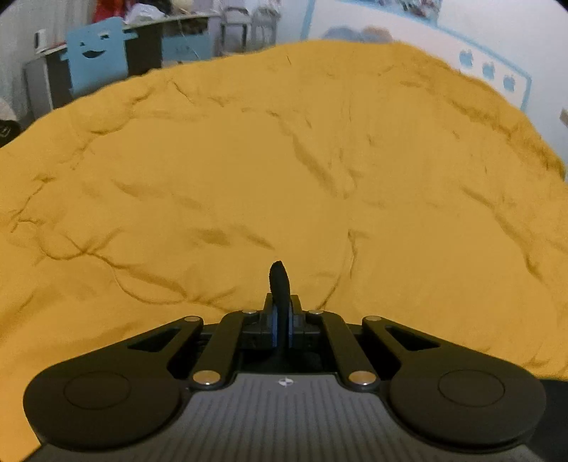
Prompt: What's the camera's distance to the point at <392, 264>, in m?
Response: ~0.251 m

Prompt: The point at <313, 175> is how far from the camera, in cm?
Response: ~32.2 cm

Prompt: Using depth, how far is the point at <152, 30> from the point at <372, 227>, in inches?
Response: ~76.4 in

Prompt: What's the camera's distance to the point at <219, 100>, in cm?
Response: ~41.8 cm

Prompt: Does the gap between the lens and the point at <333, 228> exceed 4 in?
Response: Yep

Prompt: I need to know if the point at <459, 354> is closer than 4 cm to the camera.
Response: Nope

